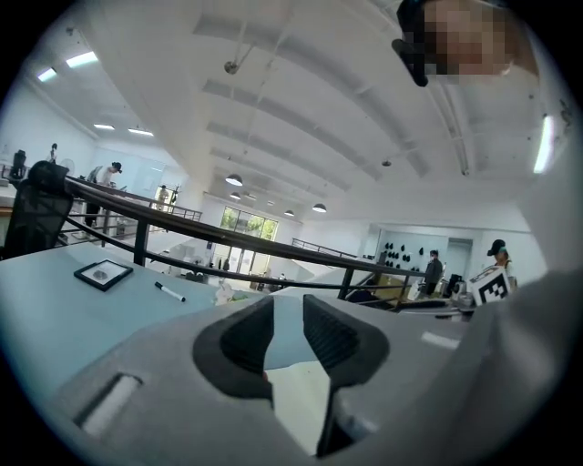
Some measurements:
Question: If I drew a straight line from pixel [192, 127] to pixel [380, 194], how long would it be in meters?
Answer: about 5.9 m

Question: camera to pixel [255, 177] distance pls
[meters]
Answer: about 5.6 m

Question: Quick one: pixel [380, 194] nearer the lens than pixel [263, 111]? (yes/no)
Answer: no

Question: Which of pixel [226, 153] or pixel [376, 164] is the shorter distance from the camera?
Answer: pixel [376, 164]

